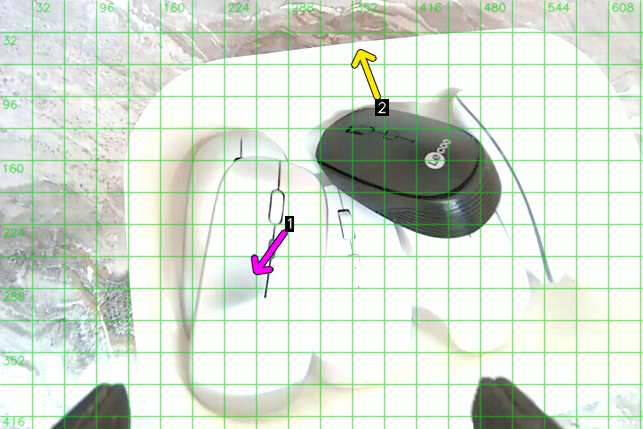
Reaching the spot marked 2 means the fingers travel 29 mm right, 44 mm up and 138 mm forward.
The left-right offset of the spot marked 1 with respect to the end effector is 21 mm left.
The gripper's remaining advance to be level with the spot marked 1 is 85 mm.
